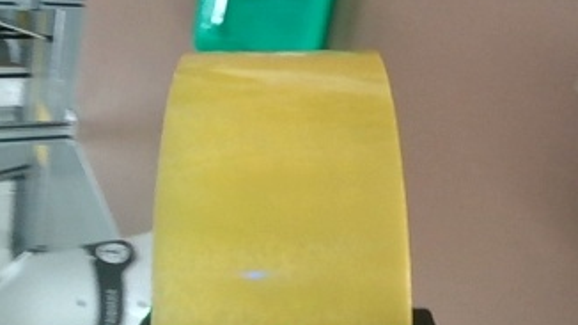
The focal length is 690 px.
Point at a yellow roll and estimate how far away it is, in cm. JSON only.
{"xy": [279, 269], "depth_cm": 13.2}
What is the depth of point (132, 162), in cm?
119.2
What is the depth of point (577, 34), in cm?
45.4
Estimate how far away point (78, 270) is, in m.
0.87
